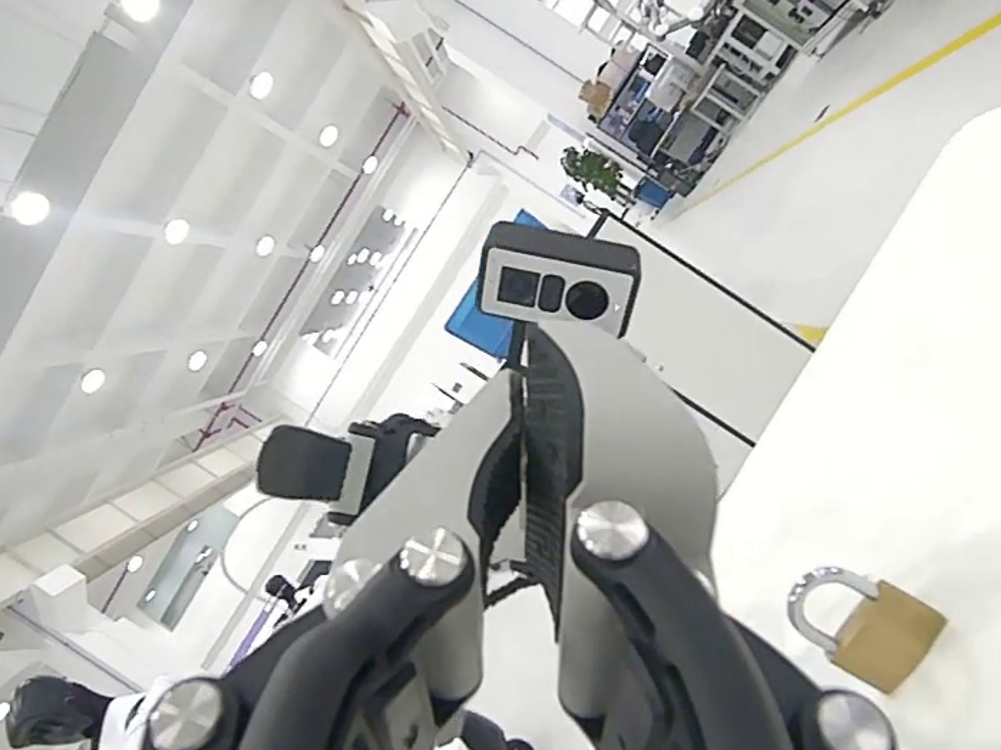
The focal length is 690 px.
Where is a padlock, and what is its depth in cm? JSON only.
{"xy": [891, 631], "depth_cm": 29.8}
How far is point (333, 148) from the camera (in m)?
5.995
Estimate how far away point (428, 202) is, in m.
6.549
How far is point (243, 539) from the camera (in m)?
6.032
